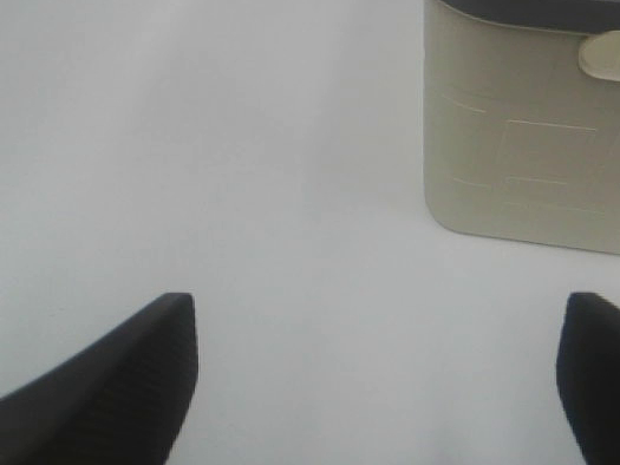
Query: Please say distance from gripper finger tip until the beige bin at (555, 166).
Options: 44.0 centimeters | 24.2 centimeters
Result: 24.2 centimeters
